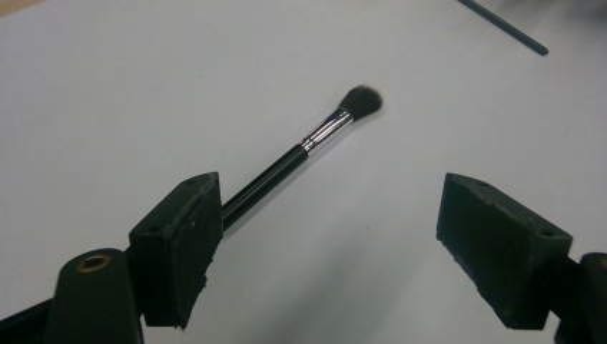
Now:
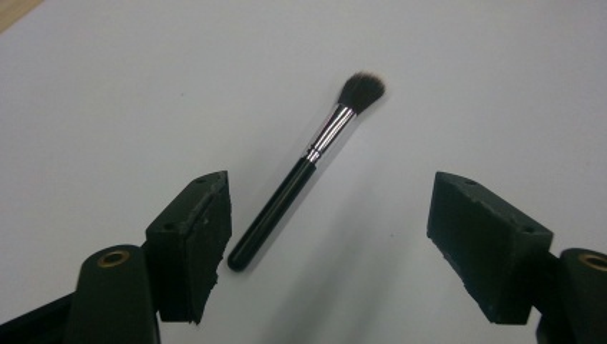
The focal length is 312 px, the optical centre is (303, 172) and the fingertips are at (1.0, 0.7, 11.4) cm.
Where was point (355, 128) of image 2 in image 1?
[350, 132]
